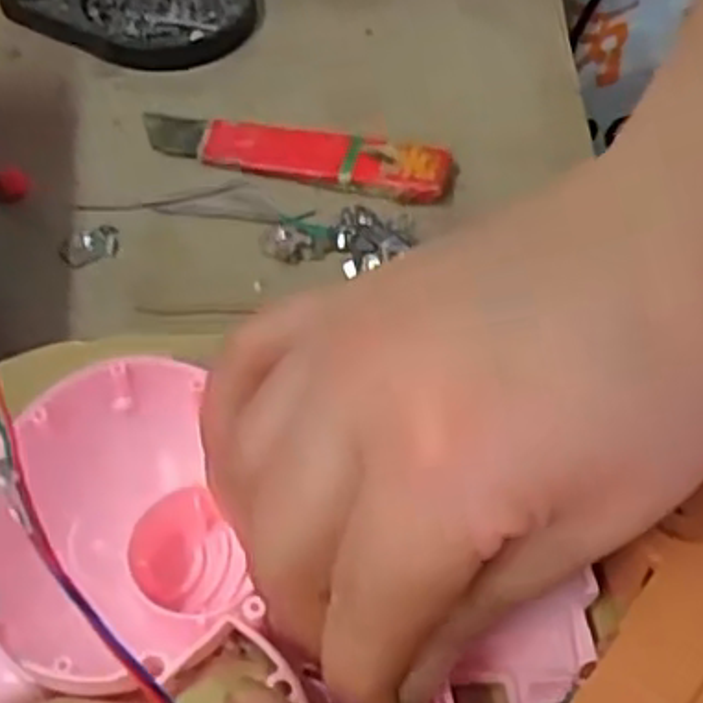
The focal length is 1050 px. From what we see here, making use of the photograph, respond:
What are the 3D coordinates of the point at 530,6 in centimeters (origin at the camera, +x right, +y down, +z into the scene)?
(7.2, -13.8, 41.3)

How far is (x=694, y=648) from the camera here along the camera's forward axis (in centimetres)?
18.9

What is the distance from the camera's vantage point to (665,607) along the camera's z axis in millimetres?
194

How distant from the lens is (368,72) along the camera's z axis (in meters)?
0.39

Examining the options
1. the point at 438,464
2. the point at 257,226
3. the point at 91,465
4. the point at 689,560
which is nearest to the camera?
the point at 438,464

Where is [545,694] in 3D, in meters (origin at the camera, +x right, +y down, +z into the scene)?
(0.040, 0.071, 0.215)

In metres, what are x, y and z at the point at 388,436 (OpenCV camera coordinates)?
(0.006, 0.014, 0.168)

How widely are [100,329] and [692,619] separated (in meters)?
0.19

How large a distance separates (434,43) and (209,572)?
0.24 metres

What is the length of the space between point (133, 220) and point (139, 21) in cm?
9.8

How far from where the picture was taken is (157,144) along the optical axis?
1.194 feet

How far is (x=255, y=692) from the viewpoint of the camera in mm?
174

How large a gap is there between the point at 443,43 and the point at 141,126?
12.1cm

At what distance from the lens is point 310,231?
0.34 meters

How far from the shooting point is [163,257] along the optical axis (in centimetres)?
33.0

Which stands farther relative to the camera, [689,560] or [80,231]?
[80,231]

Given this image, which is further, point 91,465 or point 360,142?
point 360,142

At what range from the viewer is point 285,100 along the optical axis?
1.218 feet

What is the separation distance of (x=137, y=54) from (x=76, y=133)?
0.04 meters

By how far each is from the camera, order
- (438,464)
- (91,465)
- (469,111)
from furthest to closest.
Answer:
1. (469,111)
2. (91,465)
3. (438,464)

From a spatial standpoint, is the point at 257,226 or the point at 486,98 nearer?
the point at 257,226

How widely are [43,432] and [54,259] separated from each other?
0.11 meters

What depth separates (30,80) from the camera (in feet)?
1.25
